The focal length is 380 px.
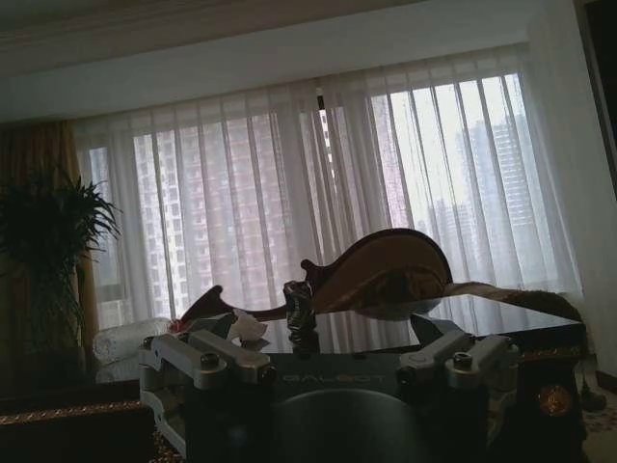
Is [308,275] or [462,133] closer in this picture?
[308,275]

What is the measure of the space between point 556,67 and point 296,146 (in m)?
1.65

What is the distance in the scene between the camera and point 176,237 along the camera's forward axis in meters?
2.81

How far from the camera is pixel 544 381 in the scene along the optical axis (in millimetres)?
476

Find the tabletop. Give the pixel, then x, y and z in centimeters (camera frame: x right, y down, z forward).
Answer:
[482, 313], at (29.4, 13.1, 62.2)

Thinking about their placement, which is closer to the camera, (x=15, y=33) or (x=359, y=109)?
(x=15, y=33)

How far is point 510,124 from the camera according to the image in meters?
2.72

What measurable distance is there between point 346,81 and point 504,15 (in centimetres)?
108.2

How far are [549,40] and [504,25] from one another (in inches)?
13.05

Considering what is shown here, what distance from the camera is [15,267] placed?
2680mm

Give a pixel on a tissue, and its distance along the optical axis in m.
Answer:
(248,329), 0.738 m

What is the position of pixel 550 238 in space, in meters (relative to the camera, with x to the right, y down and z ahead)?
(1.727, 0.032, 2.629)

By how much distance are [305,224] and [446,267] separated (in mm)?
1063

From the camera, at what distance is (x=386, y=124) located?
2.79m

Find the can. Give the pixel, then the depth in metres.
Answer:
(300, 307), 0.709 metres

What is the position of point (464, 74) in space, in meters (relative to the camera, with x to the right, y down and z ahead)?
(1.180, -1.181, 2.776)

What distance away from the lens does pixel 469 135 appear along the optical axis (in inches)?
107.42

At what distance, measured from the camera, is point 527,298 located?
1.26 meters

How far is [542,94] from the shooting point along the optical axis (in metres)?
2.21

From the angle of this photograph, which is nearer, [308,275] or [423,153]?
[308,275]
